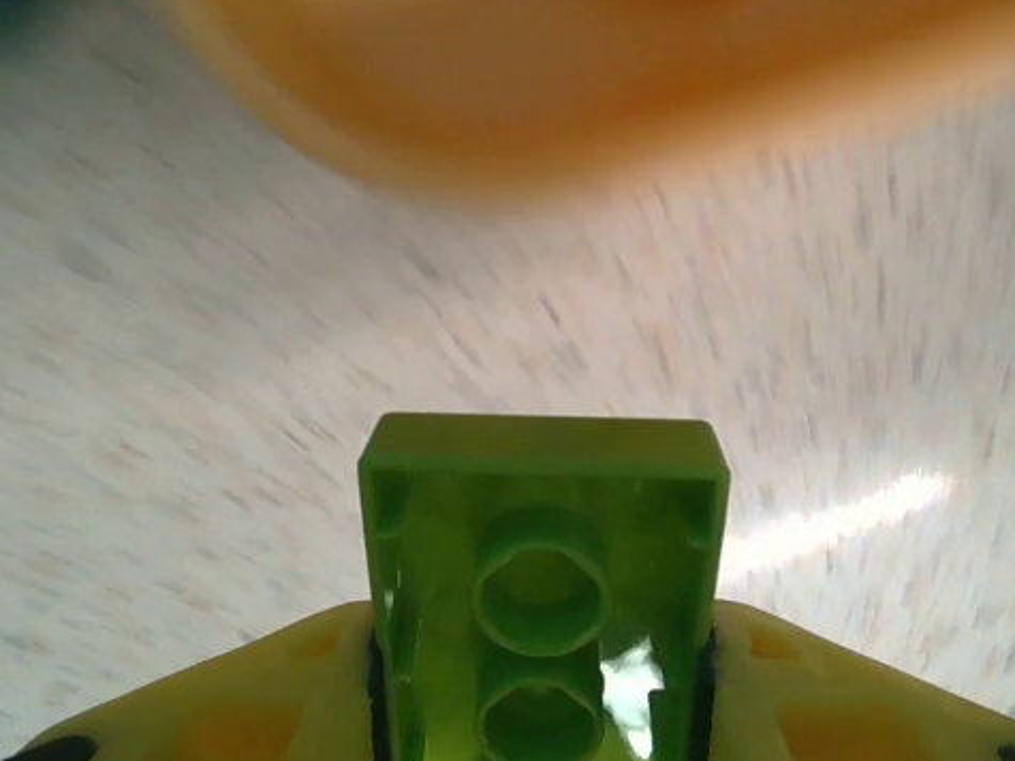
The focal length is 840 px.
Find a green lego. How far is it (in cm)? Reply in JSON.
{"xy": [545, 550], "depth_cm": 7.3}
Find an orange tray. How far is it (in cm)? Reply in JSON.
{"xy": [409, 11], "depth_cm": 16.7}
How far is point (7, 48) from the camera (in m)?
0.17
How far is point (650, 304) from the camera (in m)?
0.18
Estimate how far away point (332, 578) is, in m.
0.19
